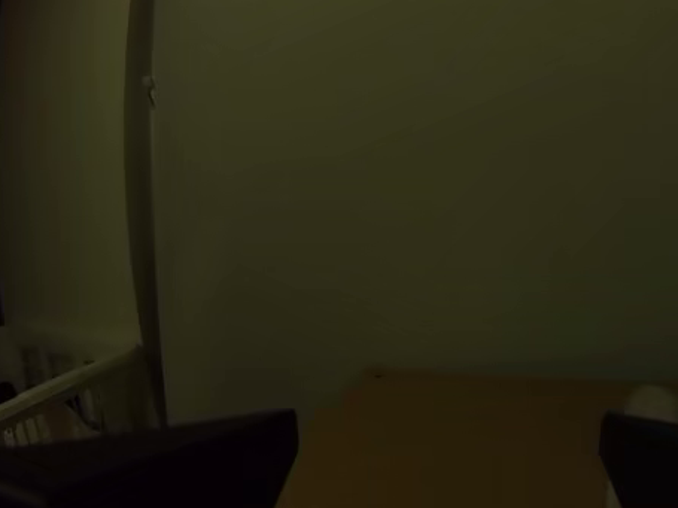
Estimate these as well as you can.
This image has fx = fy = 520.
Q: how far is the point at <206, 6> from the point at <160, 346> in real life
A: roughly 52.1cm
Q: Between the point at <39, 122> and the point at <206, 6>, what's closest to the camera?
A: the point at <206, 6>
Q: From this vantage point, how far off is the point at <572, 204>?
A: roughly 51.2cm
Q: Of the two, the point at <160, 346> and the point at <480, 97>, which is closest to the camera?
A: the point at <480, 97>
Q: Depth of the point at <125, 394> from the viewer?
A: roughly 80.6cm
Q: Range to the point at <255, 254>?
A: roughly 68.0cm
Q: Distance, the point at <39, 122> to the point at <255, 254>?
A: roughly 57.1cm
